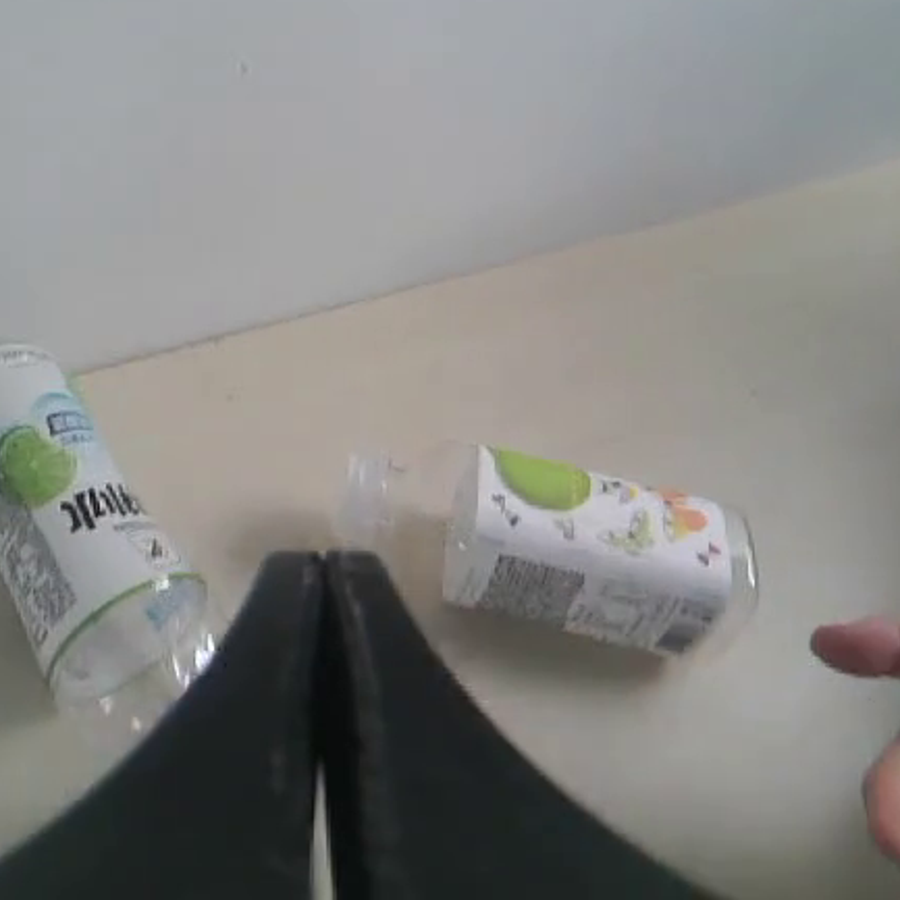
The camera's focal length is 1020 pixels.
The longest side of the bottle at (605,558) is approximately 18.3 centimeters.
Width-wise, the bottle at (605,558) comes in at 6.9 centimeters.
The bottle at (605,558) lies at roughly 43.0 centimeters from the camera.
